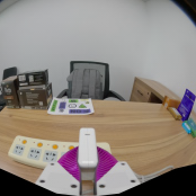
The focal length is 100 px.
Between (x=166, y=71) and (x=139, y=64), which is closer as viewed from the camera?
(x=166, y=71)

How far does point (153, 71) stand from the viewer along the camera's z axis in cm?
146.2

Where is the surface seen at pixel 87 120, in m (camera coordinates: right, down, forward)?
(-0.039, 0.082, 0.362)

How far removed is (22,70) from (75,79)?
1.169 metres

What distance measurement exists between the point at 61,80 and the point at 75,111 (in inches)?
49.43

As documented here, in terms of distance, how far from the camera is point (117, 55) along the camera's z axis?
1493 millimetres

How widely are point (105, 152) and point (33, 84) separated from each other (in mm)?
364

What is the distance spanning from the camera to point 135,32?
1.330 metres

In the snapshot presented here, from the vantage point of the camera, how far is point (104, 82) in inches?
40.54

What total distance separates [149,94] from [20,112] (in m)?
1.111

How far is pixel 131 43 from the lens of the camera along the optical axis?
55.96 inches

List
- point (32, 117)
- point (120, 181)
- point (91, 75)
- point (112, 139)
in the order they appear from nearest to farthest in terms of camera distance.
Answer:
point (120, 181)
point (112, 139)
point (32, 117)
point (91, 75)

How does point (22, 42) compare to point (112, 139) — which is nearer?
point (112, 139)

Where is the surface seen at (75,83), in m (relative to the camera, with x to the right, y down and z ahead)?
(-0.200, -0.127, 0.848)

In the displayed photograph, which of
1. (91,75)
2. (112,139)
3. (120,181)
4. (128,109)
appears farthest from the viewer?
(91,75)

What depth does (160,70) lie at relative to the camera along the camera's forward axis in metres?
1.293

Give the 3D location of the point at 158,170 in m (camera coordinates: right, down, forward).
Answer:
(0.186, 0.201, 0.180)

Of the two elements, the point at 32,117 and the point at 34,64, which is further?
the point at 34,64

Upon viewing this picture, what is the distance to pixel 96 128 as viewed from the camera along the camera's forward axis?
32.5 cm

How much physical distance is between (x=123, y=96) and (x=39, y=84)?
64.95 inches

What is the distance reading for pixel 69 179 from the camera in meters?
0.058

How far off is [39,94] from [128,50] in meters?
1.578

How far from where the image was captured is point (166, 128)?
1.176 ft
